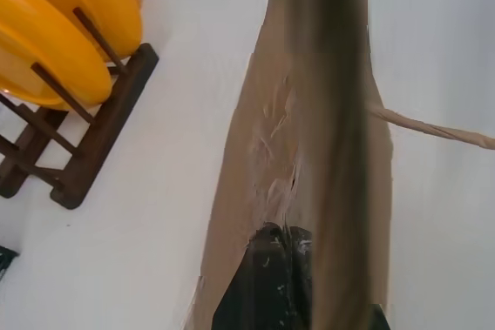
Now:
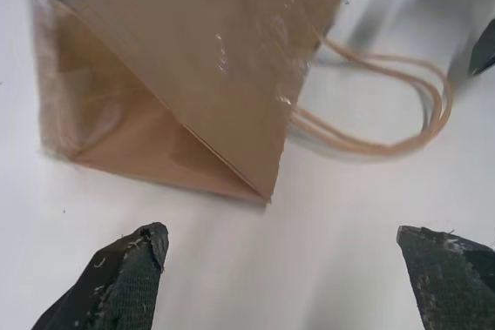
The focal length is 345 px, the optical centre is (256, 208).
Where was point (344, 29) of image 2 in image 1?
out of view
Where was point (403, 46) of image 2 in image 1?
out of view
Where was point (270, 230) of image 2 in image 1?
out of view
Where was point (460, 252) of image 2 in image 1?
on the gripper
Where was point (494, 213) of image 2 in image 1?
out of view
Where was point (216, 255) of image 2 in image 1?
out of view
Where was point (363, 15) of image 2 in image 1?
out of view
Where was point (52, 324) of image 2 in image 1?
on the gripper
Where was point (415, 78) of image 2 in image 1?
out of view
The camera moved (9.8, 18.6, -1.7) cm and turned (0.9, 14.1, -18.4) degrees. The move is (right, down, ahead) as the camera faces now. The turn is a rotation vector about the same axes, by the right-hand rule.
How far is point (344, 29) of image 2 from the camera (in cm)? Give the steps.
Match in image 1: out of view, so can't triangulate
Depth ~ 25.1 cm
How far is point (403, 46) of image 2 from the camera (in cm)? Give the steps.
Match in image 1: out of view, so can't triangulate
Depth ~ 24.7 cm
